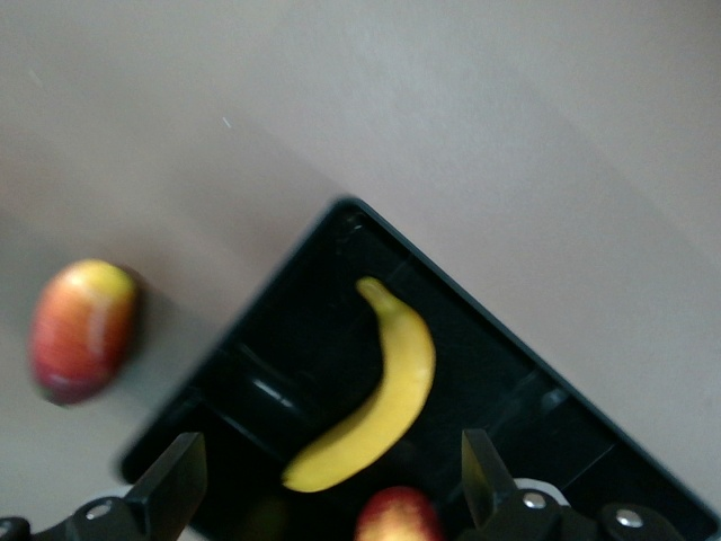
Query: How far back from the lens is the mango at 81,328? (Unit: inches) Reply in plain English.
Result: Measured from the camera, the mango at 81,328 is 12.6in away.
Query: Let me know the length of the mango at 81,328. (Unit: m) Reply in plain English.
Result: Physically, the mango at 81,328 is about 0.113m in length.
